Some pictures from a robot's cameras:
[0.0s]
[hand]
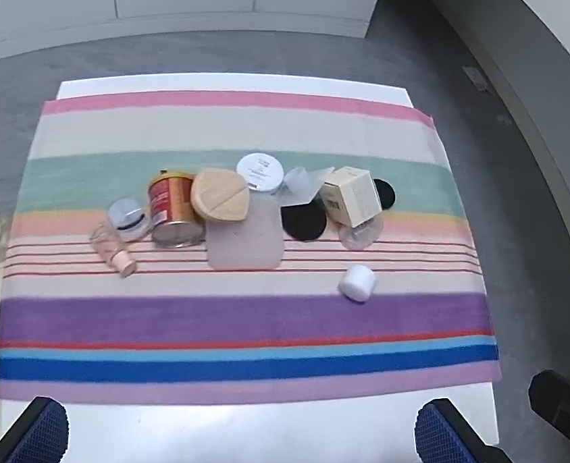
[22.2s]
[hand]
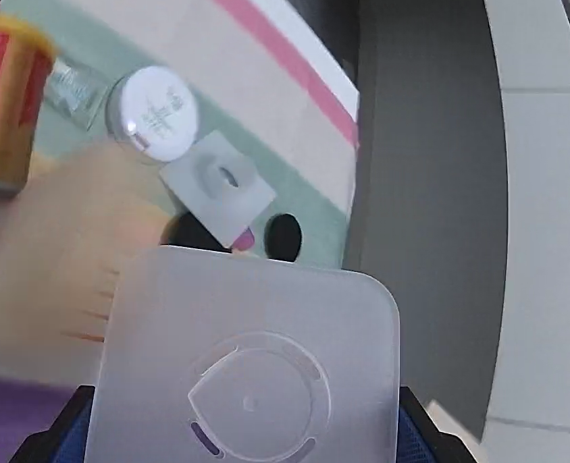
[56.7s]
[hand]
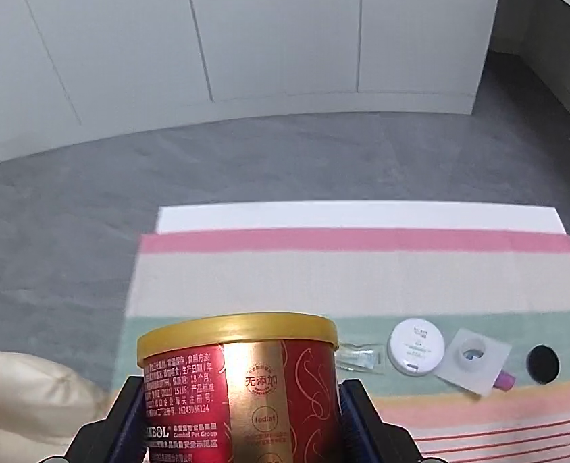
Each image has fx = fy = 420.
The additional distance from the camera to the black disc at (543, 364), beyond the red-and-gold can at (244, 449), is 11.7 inches.
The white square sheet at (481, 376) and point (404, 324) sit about 3.8 inches from each other.
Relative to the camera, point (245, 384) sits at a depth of 3.5 inches.
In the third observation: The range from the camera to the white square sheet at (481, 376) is 14.3 inches.
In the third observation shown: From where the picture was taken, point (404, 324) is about 16.1 inches away.
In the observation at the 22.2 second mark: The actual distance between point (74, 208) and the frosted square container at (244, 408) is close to 5.8 inches.
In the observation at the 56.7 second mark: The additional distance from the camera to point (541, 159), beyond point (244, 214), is 29.9 inches.
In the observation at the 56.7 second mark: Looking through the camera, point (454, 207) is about 20.7 inches away.
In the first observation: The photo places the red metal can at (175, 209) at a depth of 16.7 inches.
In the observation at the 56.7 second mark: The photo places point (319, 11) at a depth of 43.9 inches.
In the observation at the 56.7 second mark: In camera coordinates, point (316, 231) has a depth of 19.8 inches.
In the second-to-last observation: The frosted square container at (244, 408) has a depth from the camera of 3.8 inches.
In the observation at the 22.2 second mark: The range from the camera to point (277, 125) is 13.5 inches.
